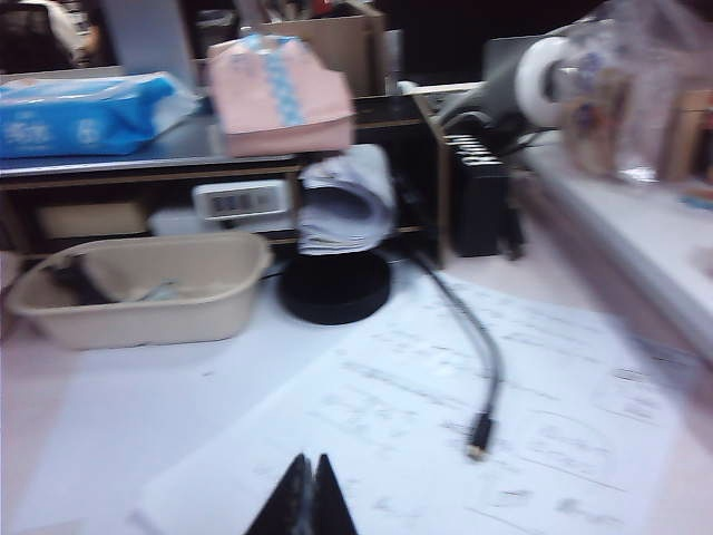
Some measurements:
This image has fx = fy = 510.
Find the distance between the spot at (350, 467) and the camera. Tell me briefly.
The depth at the spot at (350, 467) is 28.0 cm.
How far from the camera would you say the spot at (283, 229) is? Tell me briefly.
The spot at (283, 229) sits 45.1 cm from the camera.
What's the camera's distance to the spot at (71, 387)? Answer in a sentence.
The camera sees the spot at (71, 387) at a depth of 35.7 cm.
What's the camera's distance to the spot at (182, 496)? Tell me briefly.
The spot at (182, 496) is at a depth of 27.0 cm.
